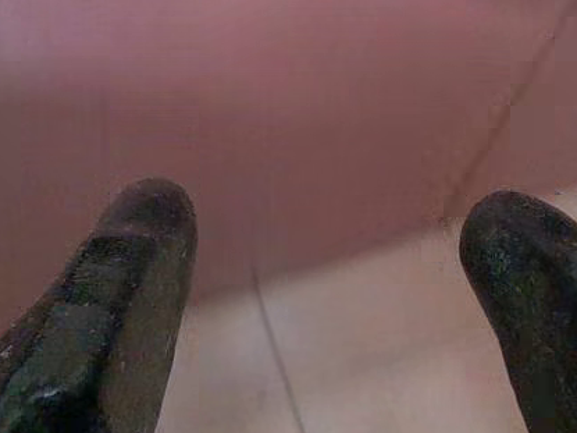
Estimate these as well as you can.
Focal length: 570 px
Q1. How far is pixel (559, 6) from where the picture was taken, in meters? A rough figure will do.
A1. 0.41 m

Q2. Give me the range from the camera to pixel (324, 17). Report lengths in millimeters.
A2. 344 mm

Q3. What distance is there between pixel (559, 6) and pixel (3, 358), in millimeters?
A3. 460 mm

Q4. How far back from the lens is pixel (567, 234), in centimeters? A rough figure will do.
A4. 8 cm

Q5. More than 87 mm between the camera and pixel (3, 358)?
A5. Nope

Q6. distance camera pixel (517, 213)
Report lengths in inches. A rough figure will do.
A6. 4 in

